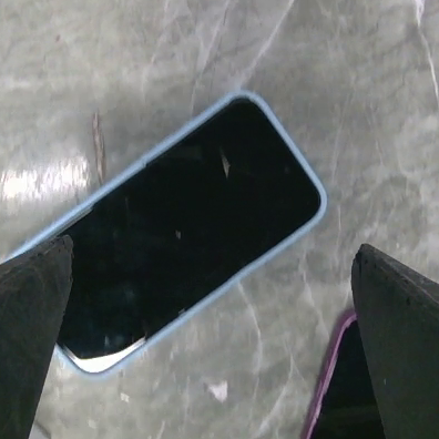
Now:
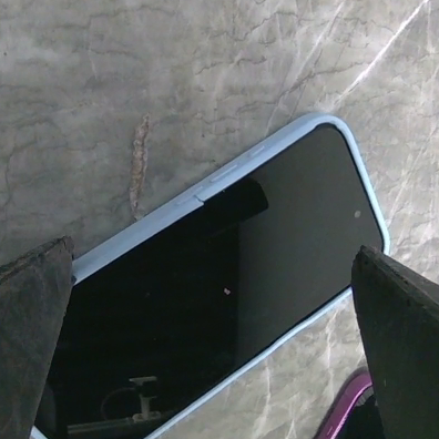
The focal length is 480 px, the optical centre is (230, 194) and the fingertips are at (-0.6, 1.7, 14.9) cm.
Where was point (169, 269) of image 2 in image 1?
[129, 218]
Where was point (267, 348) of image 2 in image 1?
[232, 281]
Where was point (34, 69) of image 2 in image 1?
[17, 95]
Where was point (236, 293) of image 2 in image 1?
[188, 234]
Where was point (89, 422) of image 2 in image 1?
[93, 351]
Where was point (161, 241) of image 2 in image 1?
[117, 196]
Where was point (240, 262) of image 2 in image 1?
[186, 209]
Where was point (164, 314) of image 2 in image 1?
[133, 253]
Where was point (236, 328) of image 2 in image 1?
[197, 264]
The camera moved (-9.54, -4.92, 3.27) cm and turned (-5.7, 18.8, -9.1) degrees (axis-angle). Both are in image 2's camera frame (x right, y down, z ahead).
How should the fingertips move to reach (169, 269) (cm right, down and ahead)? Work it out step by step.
In image 1: (129, 218)
Lens distortion: small
Without the rotation = (129, 218) rotated by (5.7, -18.8, 9.1) degrees = (-54, 138)
Parallax in x = -54 - 169 = -223 px
Pixels from centre = -54 - 230 = -284 px
Depth = (focal length × move right - pixels from centre × move ahead) / parallax = (480 × (-9.54) - (-284) × 3.27) / (-223) = (-4579.2 - (-928.68)) / (-223) = -3650.52 / (-223) = 16.4 cm
Right of the camera = (x - centre x) × depth / focal length = (169 - 230) × 16.4 / 480 = -2.1 cm
Down from the camera = (y - centre y) × depth / focal length = (269 - 194) × 16.4 / 480 = 2.6 cm
From the fingertips = (right, down, depth) - fingertips = (-2.1, 2.6, 16.4) - (-0.6, 1.7, 14.9) = (-1.5, 0.9, 1.5) cm
Would closing now pinch that exact spot? maybe
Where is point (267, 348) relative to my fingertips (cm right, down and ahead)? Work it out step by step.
In image 1: (232, 281)
Lens distortion: small
Without the rotation = (232, 281) rotated by (5.7, -18.8, 9.1) degrees = (59, 222)
Parallax in x = 59 - 267 = -208 px
Pixels from centre = 59 - 230 = -171 px
Depth = (focal length × move right - pixels from centre × move ahead) / parallax = (480 × (-9.54) - (-171) × 3.27) / (-208) = (-4579.2 - (-559.17)) / (-208) = -4020.03 / (-208) = 19.3 cm
Right of the camera = (x - centre x) × depth / focal length = (267 - 230) × 19.3 / 480 = 1.5 cm
Down from the camera = (y - centre y) × depth / focal length = (348 - 194) × 19.3 / 480 = 6.2 cm
From the fingertips = (right, down, depth) - fingertips = (1.5, 6.2, 19.3) - (-0.6, 1.7, 14.9) = (2.1, 4.5, 4.4) cm
Would closing now pinch that exact spot? no
